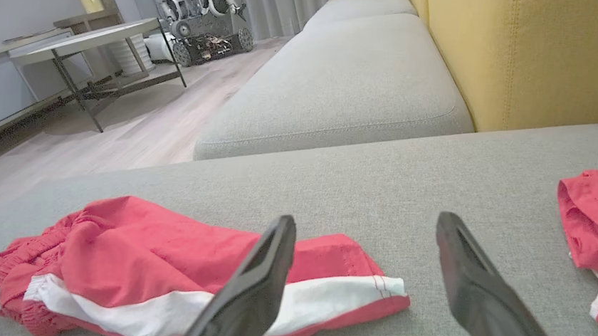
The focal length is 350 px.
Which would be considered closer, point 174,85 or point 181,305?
point 181,305

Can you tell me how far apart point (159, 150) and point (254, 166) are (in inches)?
52.66

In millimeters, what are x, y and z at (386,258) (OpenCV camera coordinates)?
(69, 72, 269)

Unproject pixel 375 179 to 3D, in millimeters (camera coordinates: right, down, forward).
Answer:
(82, 13, 373)

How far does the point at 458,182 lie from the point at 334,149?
0.643ft

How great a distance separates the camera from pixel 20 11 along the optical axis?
2.77 metres

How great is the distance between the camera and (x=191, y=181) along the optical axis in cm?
48.8

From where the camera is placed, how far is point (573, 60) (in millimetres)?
443

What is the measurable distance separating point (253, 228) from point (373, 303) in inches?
6.37

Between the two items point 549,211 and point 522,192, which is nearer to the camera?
point 549,211

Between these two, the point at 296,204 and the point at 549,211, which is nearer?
the point at 549,211

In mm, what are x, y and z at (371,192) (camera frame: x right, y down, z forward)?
(74, 25, 353)

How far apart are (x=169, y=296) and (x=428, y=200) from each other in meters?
0.23

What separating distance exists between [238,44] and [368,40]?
2.52m

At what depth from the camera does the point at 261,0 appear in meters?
3.67

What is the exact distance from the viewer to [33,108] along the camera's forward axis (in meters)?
2.44

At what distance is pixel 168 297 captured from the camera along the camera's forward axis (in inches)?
9.85

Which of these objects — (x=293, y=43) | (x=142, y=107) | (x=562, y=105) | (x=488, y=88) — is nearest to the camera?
(x=562, y=105)

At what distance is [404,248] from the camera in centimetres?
27.4

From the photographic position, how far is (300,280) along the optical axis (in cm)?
24.9

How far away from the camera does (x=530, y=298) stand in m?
0.21

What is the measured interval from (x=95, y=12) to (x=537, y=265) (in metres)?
3.29

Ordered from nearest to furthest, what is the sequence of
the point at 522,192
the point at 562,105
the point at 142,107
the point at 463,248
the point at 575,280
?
the point at 463,248 → the point at 575,280 → the point at 522,192 → the point at 562,105 → the point at 142,107
